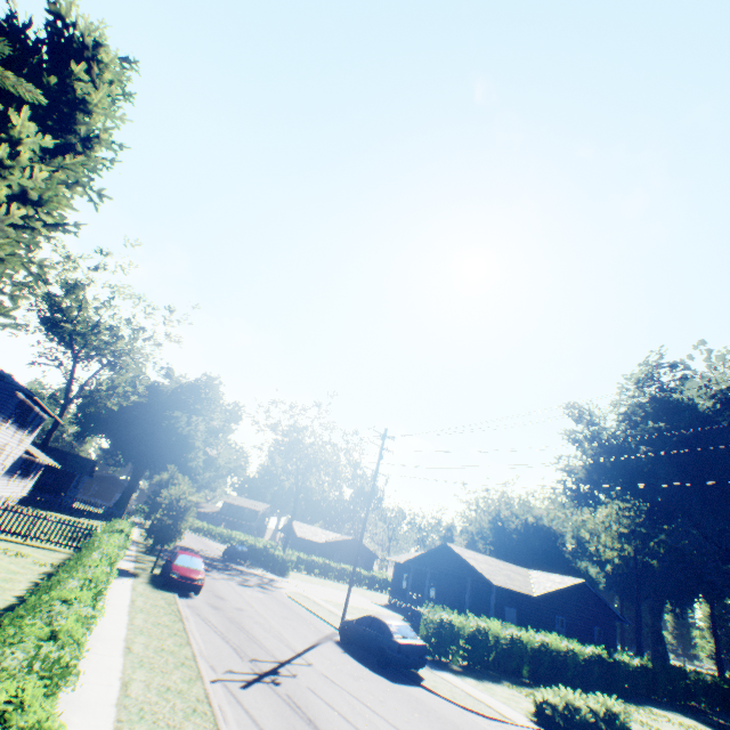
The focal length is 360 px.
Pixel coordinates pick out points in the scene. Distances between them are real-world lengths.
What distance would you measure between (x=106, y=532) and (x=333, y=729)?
15.9 meters

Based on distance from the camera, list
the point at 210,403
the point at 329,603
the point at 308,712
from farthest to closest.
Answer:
1. the point at 210,403
2. the point at 329,603
3. the point at 308,712

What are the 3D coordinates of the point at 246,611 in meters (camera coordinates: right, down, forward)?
(-6.00, 12.56, 18.56)

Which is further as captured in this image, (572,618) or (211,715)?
(572,618)

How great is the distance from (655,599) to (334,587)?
6042cm

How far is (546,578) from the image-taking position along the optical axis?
32125mm

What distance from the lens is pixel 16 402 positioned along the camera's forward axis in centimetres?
2605

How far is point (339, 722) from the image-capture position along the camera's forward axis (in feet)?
30.5

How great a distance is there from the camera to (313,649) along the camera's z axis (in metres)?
15.2

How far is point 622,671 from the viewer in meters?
25.6

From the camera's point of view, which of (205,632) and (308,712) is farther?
(205,632)

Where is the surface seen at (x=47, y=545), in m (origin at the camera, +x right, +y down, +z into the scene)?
(-18.44, 10.49, 21.19)

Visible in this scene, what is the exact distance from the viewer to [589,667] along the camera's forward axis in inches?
962

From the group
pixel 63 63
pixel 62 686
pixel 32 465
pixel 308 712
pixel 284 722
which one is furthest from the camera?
pixel 32 465

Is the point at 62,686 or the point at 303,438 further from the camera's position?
the point at 303,438

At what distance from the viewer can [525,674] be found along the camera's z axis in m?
21.5

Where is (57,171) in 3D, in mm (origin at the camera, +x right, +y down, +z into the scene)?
(-10350, -6509, 12289)

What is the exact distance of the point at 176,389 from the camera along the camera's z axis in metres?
64.7

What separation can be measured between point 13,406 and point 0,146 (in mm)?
23904

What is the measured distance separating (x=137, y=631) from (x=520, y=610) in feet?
96.1

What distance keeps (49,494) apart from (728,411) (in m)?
76.5

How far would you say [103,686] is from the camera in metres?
7.75

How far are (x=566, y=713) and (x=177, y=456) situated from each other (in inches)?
2416
